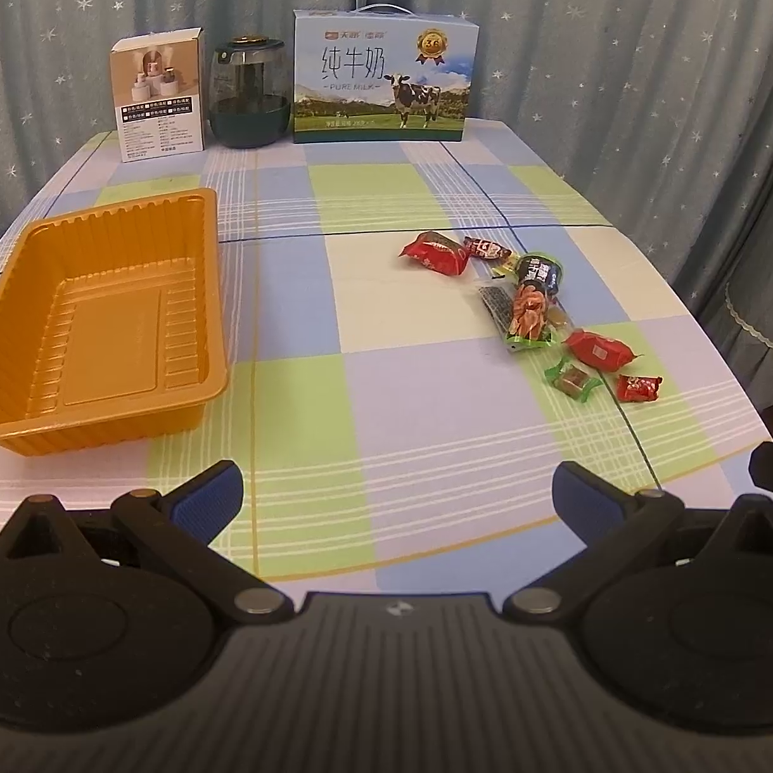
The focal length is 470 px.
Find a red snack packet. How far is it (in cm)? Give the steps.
Position in the image: (440, 253)
Opposite edges: (414, 241), (465, 266)
Size in the image = √((465 - 414)² + (266 - 241)²) = 57 px
Physical size ≈ 5.6 cm
Distance = focal length × physical size / size in the image = 470 × 5.6 / 57 = 46.2 cm
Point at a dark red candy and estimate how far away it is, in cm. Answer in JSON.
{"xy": [630, 388], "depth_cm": 36.7}
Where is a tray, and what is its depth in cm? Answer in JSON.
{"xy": [99, 342], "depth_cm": 35.9}
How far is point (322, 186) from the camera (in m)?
0.573
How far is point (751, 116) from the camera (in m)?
0.900
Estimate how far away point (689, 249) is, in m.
1.171
